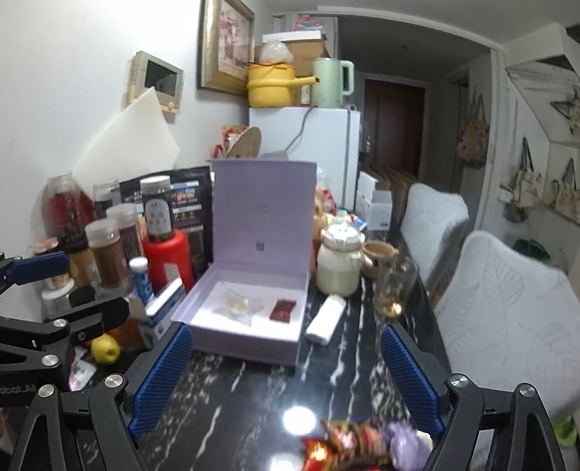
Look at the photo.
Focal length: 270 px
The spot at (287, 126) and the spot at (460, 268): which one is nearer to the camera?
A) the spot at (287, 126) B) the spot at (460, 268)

B

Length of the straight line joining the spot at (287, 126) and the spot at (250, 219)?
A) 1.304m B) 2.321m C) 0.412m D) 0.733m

D

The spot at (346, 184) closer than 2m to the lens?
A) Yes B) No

A

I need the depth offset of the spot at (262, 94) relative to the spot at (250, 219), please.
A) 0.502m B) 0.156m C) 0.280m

A

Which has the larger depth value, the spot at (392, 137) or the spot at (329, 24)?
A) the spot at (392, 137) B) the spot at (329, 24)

A

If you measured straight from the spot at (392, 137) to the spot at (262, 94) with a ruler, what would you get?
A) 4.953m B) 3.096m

B

